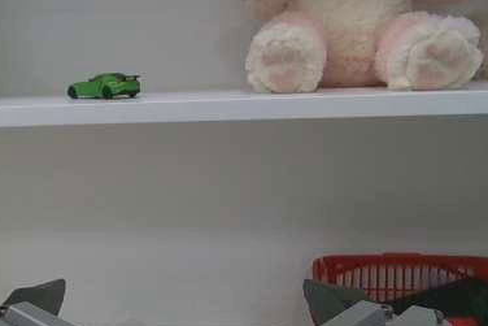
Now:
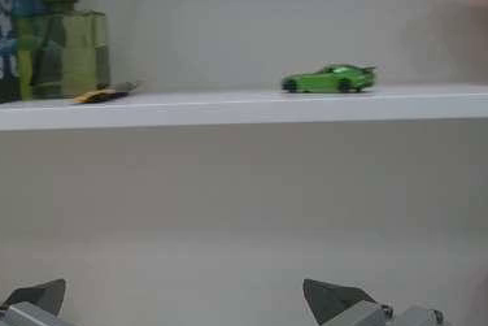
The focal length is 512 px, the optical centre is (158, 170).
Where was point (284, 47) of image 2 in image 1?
[115, 55]
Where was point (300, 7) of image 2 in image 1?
[127, 18]
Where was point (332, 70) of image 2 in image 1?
[101, 78]
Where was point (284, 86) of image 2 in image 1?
[68, 93]
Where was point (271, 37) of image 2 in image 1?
[103, 45]
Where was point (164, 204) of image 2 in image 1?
[17, 200]
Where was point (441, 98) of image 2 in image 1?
[166, 104]
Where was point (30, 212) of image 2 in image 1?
out of view
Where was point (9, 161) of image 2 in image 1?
out of view
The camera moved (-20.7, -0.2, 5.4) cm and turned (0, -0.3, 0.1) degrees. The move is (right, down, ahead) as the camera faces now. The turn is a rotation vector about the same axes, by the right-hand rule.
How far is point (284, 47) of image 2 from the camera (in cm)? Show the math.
Match in image 1: (115, 55)
Lens distortion: small
Corrected for the turn = (115, 55) rotated by (0, 0.3, -0.1) degrees = (117, 55)
Shift in x = 117 - 284 = -167 px
Pixels from centre = 117 - 158 = -41 px
Depth = (focal length × move right - pixels from centre × move ahead) / shift = (512 × (-20.7) - (-41) × 5.4) / (-167) = (-10598.4 - (-221.4)) / (-167) = -10377 / (-167) = 62.1 cm
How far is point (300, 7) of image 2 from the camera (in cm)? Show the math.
Match in image 1: (127, 18)
Lens distortion: small
Corrected for the turn = (127, 18) rotated by (0, 0.3, -0.1) degrees = (129, 18)
Shift in x = 129 - 300 = -171 px
Pixels from centre = 129 - 158 = -29 px
Depth = (focal length × move right - pixels from centre × move ahead) / shift = (512 × (-20.7) - (-29) × 5.4) / (-171) = (-10598.4 - (-156.6)) / (-171) = -10441.8 / (-171) = 61.1 cm
